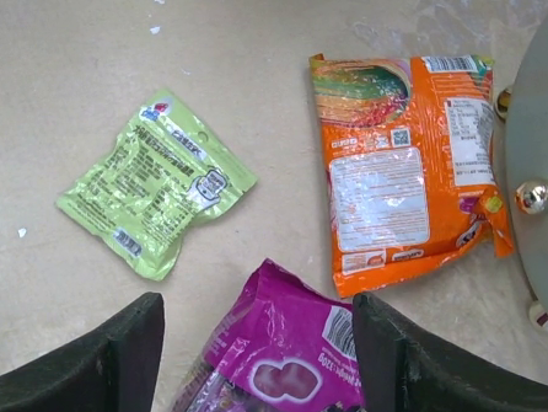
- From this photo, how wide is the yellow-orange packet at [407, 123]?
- 10.4 cm or so.
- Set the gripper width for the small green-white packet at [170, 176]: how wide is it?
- I'd estimate 10.0 cm.
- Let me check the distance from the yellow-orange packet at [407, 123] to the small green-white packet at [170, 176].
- It comes to 15.8 cm.
